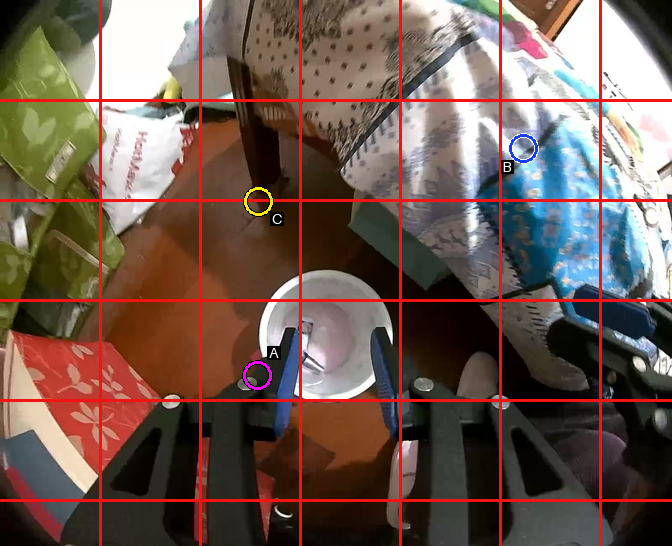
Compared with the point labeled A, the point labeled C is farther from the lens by 0.49 meters.
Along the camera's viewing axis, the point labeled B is 0.16 meters out.
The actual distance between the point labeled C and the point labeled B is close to 0.55 meters.
